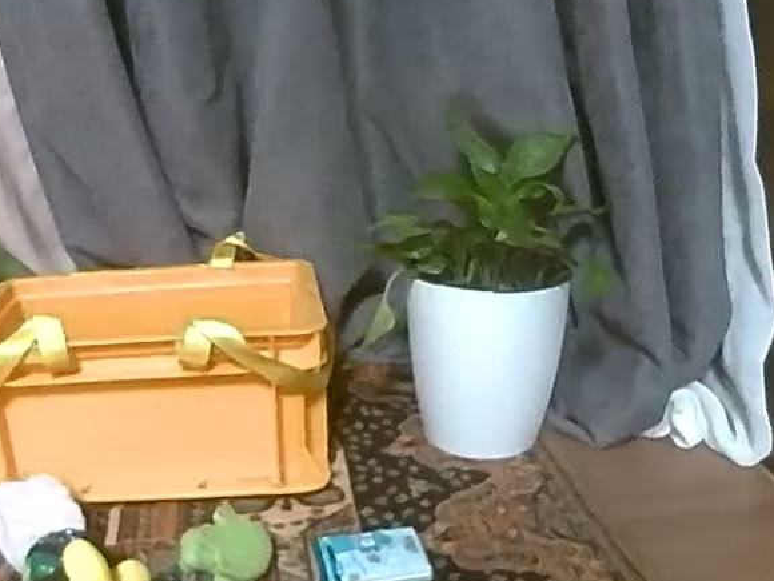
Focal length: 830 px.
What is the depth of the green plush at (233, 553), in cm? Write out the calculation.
Real span ≈ 5.7 cm
Edges: (192, 528), (265, 573)
Span in pixels = √((265 − 192)² + (573 − 528)²) = 86 px
Distance from the camera = focal length × real span / span in pixels = 830 × 5.7 / 86 = 55.0 cm
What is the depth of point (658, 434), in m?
0.716
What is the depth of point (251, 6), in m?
0.709
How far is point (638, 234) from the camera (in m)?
0.621
